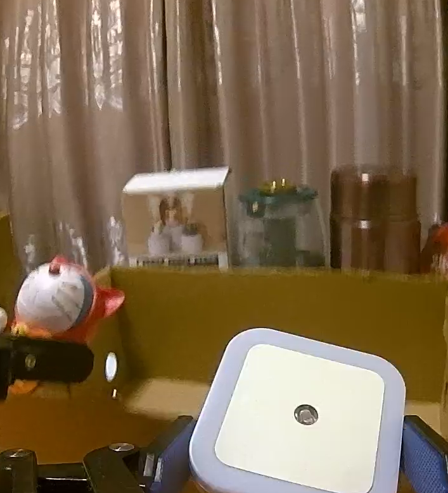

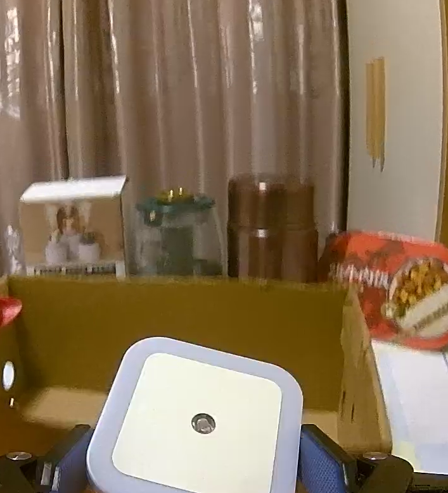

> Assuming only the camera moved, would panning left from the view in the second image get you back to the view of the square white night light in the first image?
yes
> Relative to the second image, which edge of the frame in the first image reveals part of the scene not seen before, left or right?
left
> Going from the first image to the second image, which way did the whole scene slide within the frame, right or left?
left
